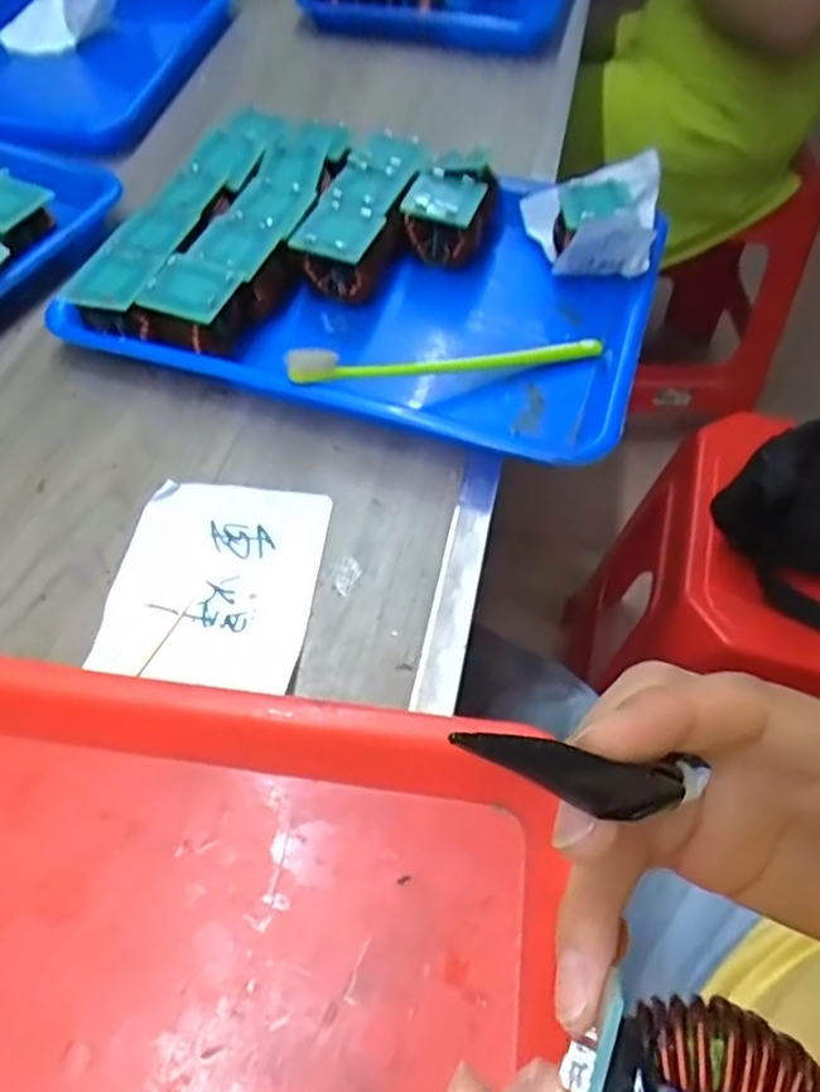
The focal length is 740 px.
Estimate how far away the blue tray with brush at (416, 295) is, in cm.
47.2
